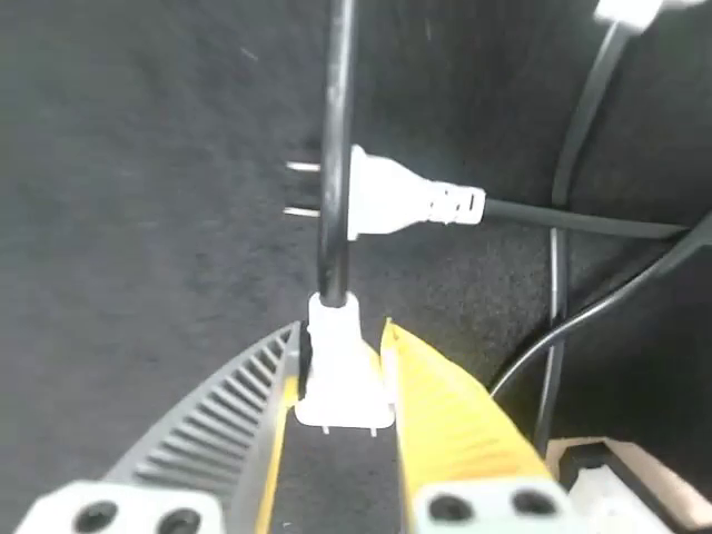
(1) Please determine how far apart the loose two-prong plug at (384, 200) and point (620, 476) are. Answer in millimetres.
Solution: 129
(2) Please determine how far apart the white plug at (335, 384) and point (200, 437) are. Answer in millimetres.
Solution: 43
(3) Please determine how far apart point (511, 415) and point (555, 413) are. Answer in millimetres.
Solution: 15
(4) Please determine how far apart point (632, 110) and point (596, 31) are. Answer in millimetres.
Solution: 23
